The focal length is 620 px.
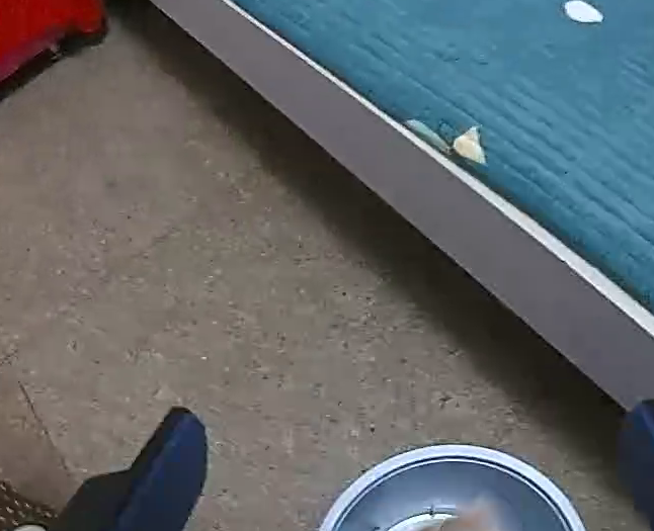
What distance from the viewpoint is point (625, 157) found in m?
0.48

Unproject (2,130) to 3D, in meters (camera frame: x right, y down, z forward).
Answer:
(-0.724, -0.285, 1.217)

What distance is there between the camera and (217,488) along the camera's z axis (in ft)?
2.65

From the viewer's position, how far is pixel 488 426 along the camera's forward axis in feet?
2.67

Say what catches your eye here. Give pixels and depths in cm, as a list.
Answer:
- bed (609,58): 54.5 cm

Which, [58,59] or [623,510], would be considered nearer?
[623,510]

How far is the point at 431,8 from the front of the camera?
0.61 m

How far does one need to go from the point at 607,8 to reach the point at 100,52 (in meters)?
1.13

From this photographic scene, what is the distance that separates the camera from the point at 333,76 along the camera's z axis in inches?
23.65

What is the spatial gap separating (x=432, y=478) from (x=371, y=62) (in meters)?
0.41

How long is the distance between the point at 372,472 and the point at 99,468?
1.600 ft

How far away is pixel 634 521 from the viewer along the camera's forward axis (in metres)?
0.71

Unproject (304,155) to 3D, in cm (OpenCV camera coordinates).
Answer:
(-4.2, -19.3, 108.6)

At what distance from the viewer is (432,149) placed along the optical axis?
1.763ft

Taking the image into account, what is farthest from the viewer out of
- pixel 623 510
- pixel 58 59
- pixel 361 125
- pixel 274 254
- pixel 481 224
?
pixel 58 59

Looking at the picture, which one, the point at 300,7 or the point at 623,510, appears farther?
the point at 623,510

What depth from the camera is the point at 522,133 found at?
50.4cm

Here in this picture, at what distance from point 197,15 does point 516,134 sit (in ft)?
1.68
